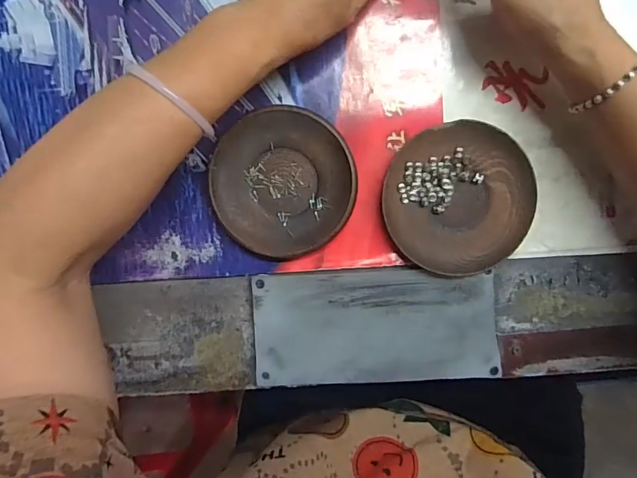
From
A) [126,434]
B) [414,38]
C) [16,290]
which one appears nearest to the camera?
[16,290]

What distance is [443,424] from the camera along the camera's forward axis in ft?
1.11

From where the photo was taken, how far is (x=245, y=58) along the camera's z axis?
0.924 ft

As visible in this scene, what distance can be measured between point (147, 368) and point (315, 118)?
25.8 cm

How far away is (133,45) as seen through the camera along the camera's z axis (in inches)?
13.76

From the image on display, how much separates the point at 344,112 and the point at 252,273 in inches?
5.92

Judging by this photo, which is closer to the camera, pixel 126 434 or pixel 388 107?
pixel 388 107

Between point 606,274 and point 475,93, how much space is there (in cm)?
18.1

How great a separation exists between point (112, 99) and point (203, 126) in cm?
5.3

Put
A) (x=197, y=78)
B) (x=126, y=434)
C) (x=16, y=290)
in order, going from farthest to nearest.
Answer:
(x=126, y=434) > (x=197, y=78) > (x=16, y=290)

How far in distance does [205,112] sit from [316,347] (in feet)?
0.66

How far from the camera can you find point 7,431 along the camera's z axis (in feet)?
0.66

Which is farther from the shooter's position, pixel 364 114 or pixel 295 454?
pixel 364 114

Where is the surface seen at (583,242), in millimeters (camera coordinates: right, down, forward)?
(213, 3, 340)

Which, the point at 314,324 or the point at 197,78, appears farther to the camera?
the point at 314,324

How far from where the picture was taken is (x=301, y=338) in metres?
0.36

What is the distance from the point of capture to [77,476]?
0.671ft

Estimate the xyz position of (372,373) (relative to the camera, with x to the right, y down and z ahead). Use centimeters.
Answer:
(4.6, 11.2, 36.1)

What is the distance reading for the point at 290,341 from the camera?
36.5 cm

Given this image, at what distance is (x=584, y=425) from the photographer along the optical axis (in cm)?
49.1

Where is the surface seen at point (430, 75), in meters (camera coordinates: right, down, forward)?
(0.087, -0.127, 0.335)

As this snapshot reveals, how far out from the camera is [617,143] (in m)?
0.29

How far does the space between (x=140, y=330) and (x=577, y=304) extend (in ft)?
1.21
